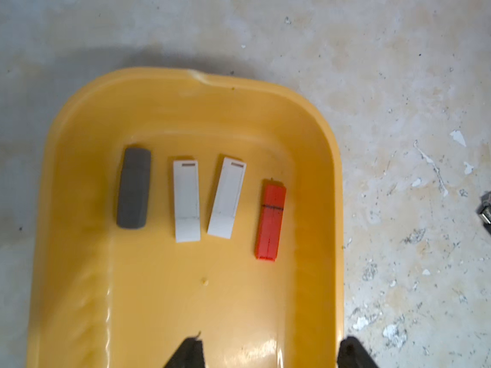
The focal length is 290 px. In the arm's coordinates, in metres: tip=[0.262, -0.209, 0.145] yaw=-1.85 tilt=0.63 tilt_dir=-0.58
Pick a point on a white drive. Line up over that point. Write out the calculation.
White drive: at (187, 200)
Where the gripper would land: (239, 279)
Gap right in the image ≈ -0.040 m
Gap up in the image ≈ 0.056 m
Image right, in the arm's axes = (cos(yaw), sin(yaw)) = (cos(-1.85), sin(-1.85)) = (-0.276, -0.961)
Image up, in the arm's axes = (-sin(yaw), cos(yaw)) = (0.961, -0.276)
Move = gap right * image right + gap up * image up = -0.040 * (-0.276, -0.961) + 0.056 * (0.961, -0.276) = (0.065, 0.023) m
Goal = tip + move = (0.262, -0.209) + (0.065, 0.023) = (0.327, -0.186) m
Length of the move = sqrt(0.065^2 + 0.023^2) = 0.069 m
Lined up already (within 0.02 m)? 0.069 >= 0.02, so no
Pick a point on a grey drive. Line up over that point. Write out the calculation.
Grey drive: at (134, 188)
Where the gripper would land: (239, 279)
Gap right in the image ≈ -0.076 m
Gap up in the image ≈ 0.063 m
Image right, in the arm's axes = (cos(yaw), sin(yaw)) = (cos(-1.85), sin(-1.85)) = (-0.276, -0.961)
Image up, in the arm's axes = (-sin(yaw), cos(yaw)) = (0.961, -0.276)
Move = gap right * image right + gap up * image up = -0.076 * (-0.276, -0.961) + 0.063 * (0.961, -0.276) = (0.082, 0.056) m
Goal = tip + move = (0.262, -0.209) + (0.082, 0.056) = (0.344, -0.153) m
Length of the move = sqrt(0.082^2 + 0.056^2) = 0.099 m
Lined up already (within 0.02 m)? 0.099 >= 0.02, so no
